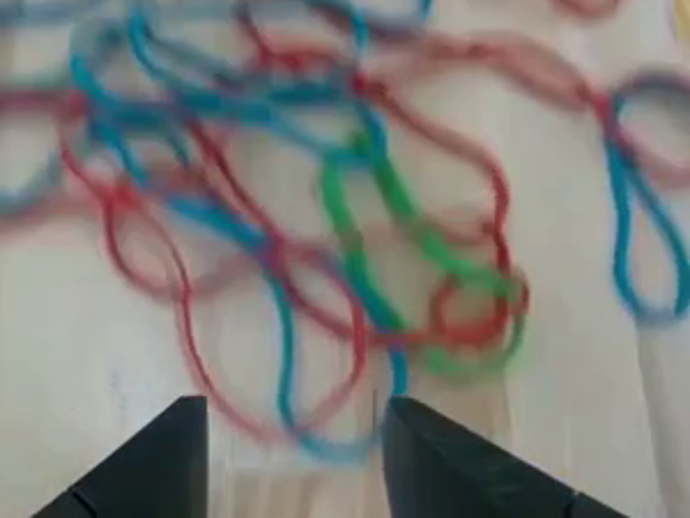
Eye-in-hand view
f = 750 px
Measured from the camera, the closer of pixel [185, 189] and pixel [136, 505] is pixel [136, 505].
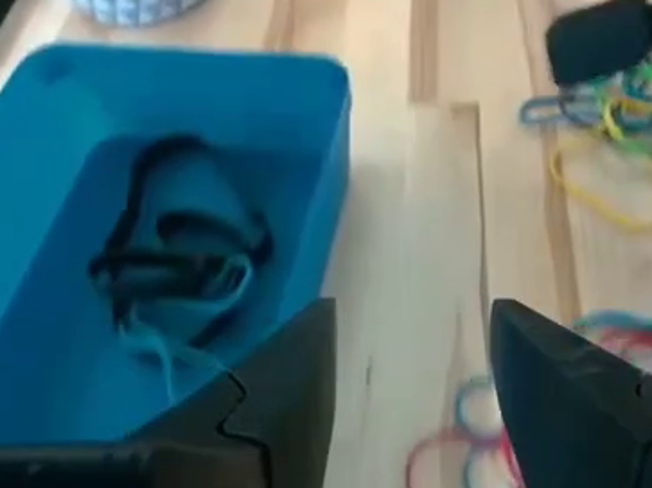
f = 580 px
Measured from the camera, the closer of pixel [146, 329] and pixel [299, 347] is pixel [299, 347].
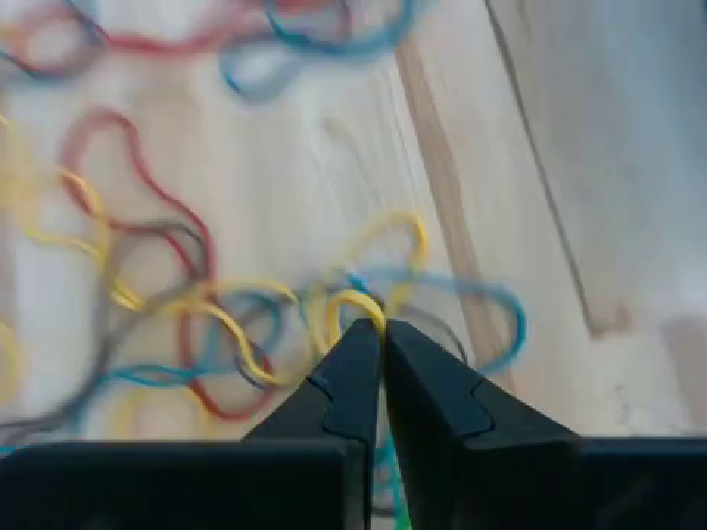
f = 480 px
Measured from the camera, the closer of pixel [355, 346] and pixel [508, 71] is pixel [355, 346].
